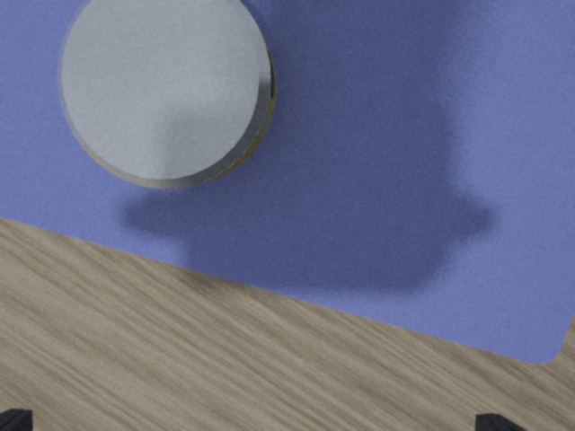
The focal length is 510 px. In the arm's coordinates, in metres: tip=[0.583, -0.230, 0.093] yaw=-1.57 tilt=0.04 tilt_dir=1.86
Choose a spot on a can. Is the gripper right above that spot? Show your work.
Can: pixel (166, 88)
Where the gripper would land: (290, 273)
Gap right in the picture ≈ -0.045 m
Gap up in the picture ≈ 0.081 m
Picture right, in the arm's axes = (cos(yaw), sin(yaw)) = (cos(-1.57), sin(-1.57)) = (0.001, -1.000)
Picture up, in the arm's axes = (-sin(yaw), cos(yaw)) = (1.000, 0.001)
Move = gap right · picture right + gap up · picture up = -0.045 · (0.001, -1.000) + 0.081 · (1.000, 0.001) = (0.081, 0.045) m
Goal = tip + move = (0.583, -0.230) + (0.081, 0.045) = (0.664, -0.185) m
Distance to move = √(0.081² + 0.045²) = 0.093 m
Lined up (within 0.02 m)? 0.093 ≥ 0.02, so no
